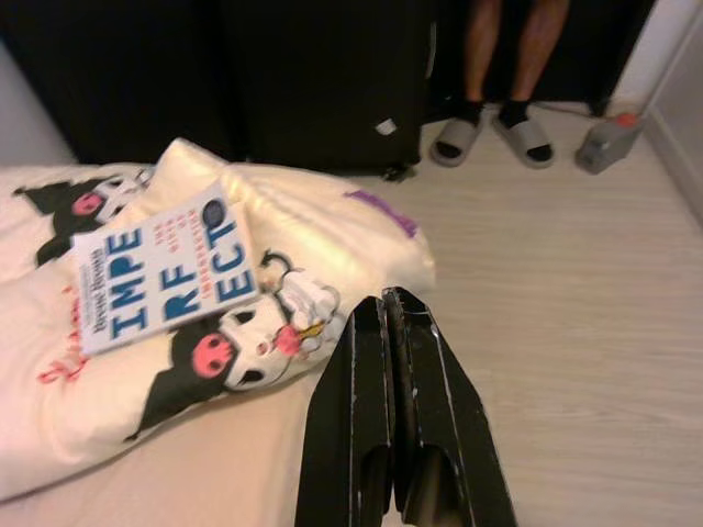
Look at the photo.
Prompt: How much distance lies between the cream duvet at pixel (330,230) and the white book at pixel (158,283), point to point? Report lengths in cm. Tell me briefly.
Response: About 19 centimeters.

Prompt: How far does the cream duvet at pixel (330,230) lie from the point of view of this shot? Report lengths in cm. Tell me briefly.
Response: That's 50 centimeters.

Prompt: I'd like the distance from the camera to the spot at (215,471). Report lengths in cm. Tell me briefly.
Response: Approximately 41 centimeters.

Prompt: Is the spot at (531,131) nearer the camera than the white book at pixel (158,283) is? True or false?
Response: False

